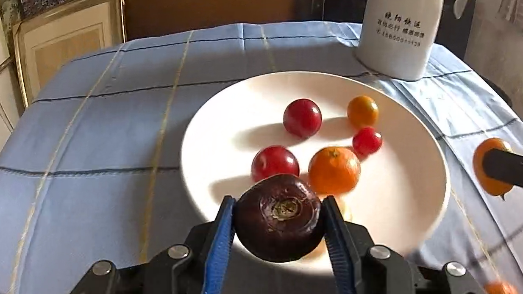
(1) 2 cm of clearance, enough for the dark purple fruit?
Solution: No.
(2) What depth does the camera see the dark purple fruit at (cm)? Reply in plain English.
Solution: Depth: 10.5 cm.
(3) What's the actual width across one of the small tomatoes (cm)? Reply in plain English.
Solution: About 4.1 cm.
